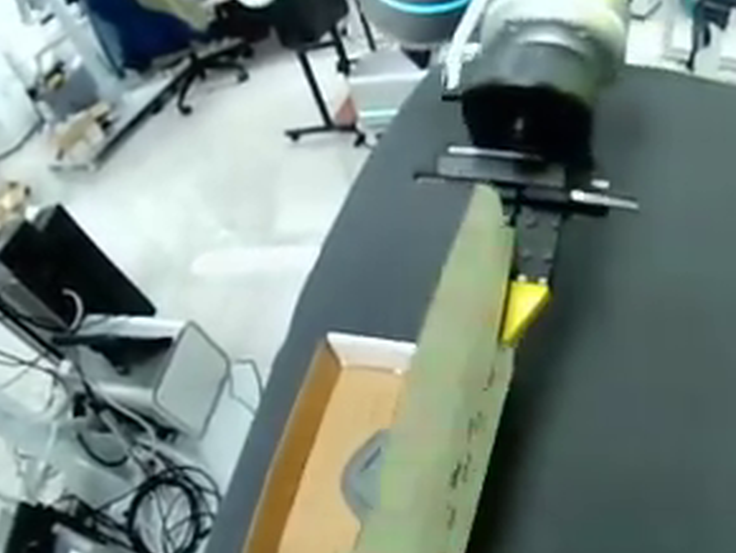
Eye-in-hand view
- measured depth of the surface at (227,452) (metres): 1.200
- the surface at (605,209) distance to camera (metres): 0.299
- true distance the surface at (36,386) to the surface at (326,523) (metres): 1.287
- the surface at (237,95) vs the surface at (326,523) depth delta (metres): 2.376
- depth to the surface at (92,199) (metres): 2.600
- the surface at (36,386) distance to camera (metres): 1.272
